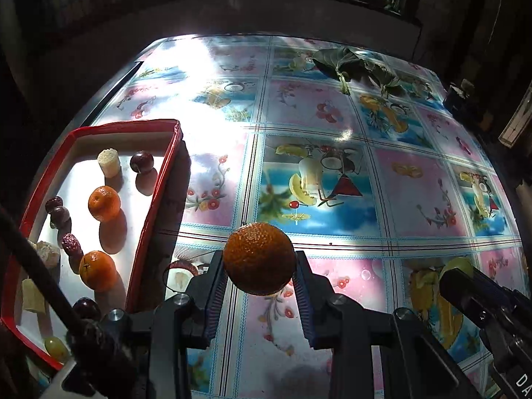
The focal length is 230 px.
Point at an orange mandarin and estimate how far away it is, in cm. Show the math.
Position in the image: (259, 259)
Endpoints: (226, 242), (293, 276)
Size in the image = √((293 − 226)² + (276 − 242)²) = 75 px
Actual size ≈ 3.6 cm
Distance = focal length × actual size ÷ size in the image = 230 × 3.6 ÷ 75 = 11.0 cm
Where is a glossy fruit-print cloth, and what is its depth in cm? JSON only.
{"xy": [335, 178], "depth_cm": 23.8}
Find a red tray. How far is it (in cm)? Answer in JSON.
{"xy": [151, 214], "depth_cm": 18.2}
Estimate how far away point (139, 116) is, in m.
0.305
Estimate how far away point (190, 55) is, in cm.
42.0
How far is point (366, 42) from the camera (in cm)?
98.1
